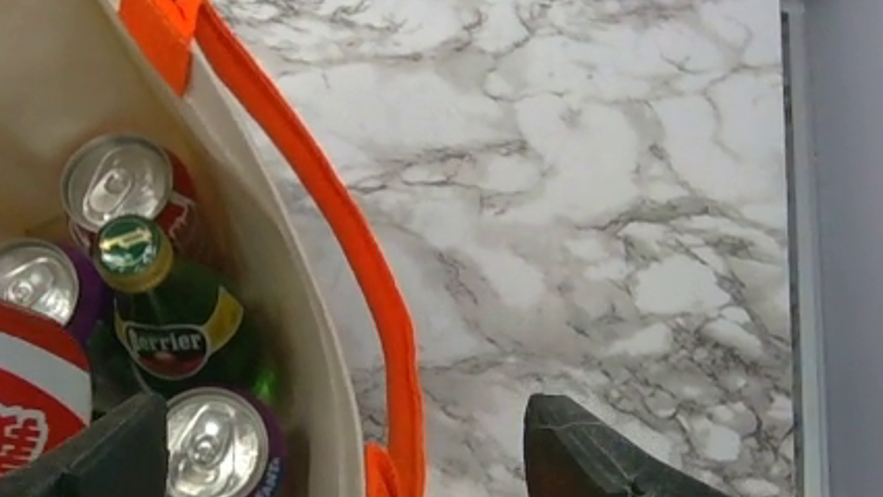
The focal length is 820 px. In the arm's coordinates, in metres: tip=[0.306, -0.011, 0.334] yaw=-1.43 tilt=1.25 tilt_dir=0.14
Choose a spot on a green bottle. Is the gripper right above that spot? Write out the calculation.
Green bottle: pixel (188, 335)
Going straight down, the gripper lands at: (355, 473)
Offset right in the picture ~ -0.075 m
Offset up in the picture ~ 0.080 m
Picture right, in the arm's axes = (cos(yaw), sin(yaw)) = (cos(-1.43), sin(-1.43)) = (0.140, -0.990)
Picture up, in the arm's axes = (-sin(yaw), cos(yaw)) = (0.990, 0.140)
Move = offset right * picture right + offset up * picture up = -0.075 * (0.140, -0.990) + 0.080 * (0.990, 0.140) = (0.069, 0.085) m
Goal = tip + move = (0.306, -0.011) + (0.069, 0.085) = (0.375, 0.074) m
Distance to move = sqrt(0.069**2 + 0.085**2) = 0.109 m
Lined up (within 0.02 m)? 0.109 >= 0.02, so no
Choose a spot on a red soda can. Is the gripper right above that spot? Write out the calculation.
Red soda can: pixel (119, 177)
Going straight down, the gripper lands at: (355, 473)
Offset right in the picture ~ -0.117 m
Offset up in the picture ~ 0.164 m
Picture right, in the arm's axes = (cos(yaw), sin(yaw)) = (cos(-1.43), sin(-1.43)) = (0.140, -0.990)
Picture up, in the arm's axes = (-sin(yaw), cos(yaw)) = (0.990, 0.140)
Move = offset right * picture right + offset up * picture up = -0.117 * (0.140, -0.990) + 0.164 * (0.990, 0.140) = (0.146, 0.139) m
Goal = tip + move = (0.306, -0.011) + (0.146, 0.139) = (0.452, 0.128) m
Distance to move = sqrt(0.146**2 + 0.139**2) = 0.202 m
Lined up (within 0.02 m)? 0.202 >= 0.02, so no
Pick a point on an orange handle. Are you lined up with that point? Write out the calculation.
Orange handle: pixel (169, 17)
Going straight down, the gripper lands at: (355, 473)
Offset right in the picture ~ -0.058 m
Offset up in the picture ~ 0.139 m
Picture right, in the arm's axes = (cos(yaw), sin(yaw)) = (cos(-1.43), sin(-1.43)) = (0.140, -0.990)
Picture up, in the arm's axes = (-sin(yaw), cos(yaw)) = (0.990, 0.140)
Move = offset right * picture right + offset up * picture up = -0.058 * (0.140, -0.990) + 0.139 * (0.990, 0.140) = (0.129, 0.077) m
Goal = tip + move = (0.306, -0.011) + (0.129, 0.077) = (0.435, 0.066) m
Distance to move = sqrt(0.129**2 + 0.077**2) = 0.150 m
Lined up (within 0.02 m)? 0.150 >= 0.02, so no
